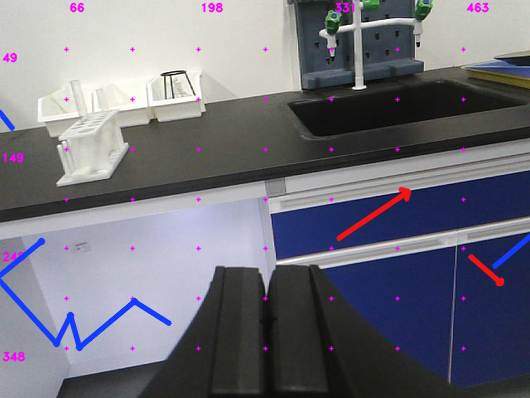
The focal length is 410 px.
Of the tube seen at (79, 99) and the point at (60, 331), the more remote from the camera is the point at (60, 331).
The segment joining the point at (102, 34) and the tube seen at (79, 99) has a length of 1.9 feet.
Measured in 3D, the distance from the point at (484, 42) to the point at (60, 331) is 5.8 feet.
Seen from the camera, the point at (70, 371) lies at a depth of 4.4 feet.
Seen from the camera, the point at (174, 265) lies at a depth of 4.1 feet.
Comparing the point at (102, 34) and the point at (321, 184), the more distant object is the point at (102, 34).
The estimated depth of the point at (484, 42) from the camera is 5.1 feet.
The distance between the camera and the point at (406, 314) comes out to 3.1 feet.
